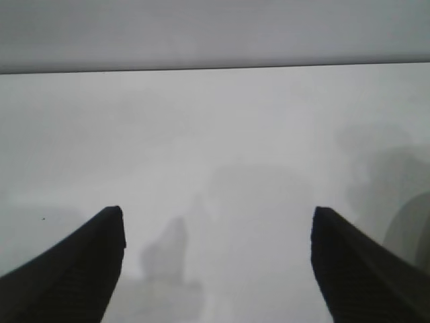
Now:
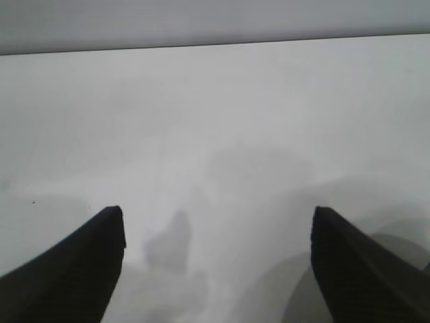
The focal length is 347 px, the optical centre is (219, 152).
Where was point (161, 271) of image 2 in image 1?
[157, 281]
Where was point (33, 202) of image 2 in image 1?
[32, 209]
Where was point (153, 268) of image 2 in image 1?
[149, 277]
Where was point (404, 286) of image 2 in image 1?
on the gripper
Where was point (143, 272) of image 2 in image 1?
[139, 281]
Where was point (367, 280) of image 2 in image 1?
on the gripper
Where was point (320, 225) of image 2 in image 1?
on the gripper
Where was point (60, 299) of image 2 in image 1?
on the gripper
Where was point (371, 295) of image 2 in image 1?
on the gripper
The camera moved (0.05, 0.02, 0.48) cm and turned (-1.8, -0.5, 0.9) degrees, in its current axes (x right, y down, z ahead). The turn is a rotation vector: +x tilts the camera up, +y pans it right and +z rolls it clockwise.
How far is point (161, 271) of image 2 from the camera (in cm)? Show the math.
Same point in image 1: (157, 281)
Lens distortion: small
Corrected for the turn = (157, 281) rotated by (1.8, 0.5, -0.9) degrees = (163, 269)
Disparity in x = 163 − 161 = 2 px, too small to triangulate
Depth ≈ 25.9 cm
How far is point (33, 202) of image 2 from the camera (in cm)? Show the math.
Same point in image 1: (32, 209)
Lens distortion: small
Corrected for the turn = (32, 209) rotated by (1.8, 0.5, -0.9) degrees = (38, 200)
Disparity in x = 38 − 33 = 5 px, too small to triangulate
Depth ≈ 24.5 cm
